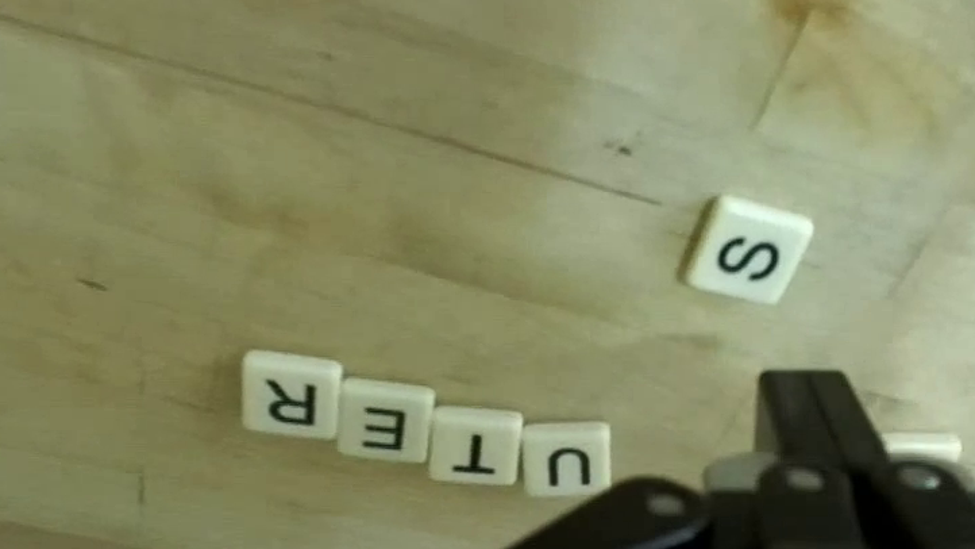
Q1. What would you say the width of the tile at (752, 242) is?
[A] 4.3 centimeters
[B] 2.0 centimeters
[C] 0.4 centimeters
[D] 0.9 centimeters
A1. [B] 2.0 centimeters

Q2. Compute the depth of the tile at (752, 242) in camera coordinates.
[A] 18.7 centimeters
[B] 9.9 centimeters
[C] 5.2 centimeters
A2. [A] 18.7 centimeters

